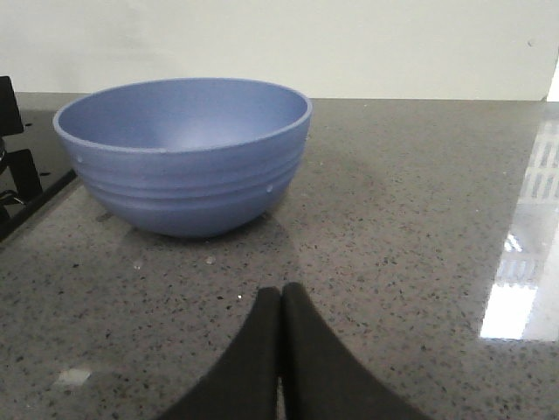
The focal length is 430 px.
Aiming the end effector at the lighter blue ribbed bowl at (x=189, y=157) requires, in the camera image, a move up.
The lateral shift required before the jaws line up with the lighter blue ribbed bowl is four centimetres left.
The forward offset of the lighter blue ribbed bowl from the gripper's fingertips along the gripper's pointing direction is nine centimetres.
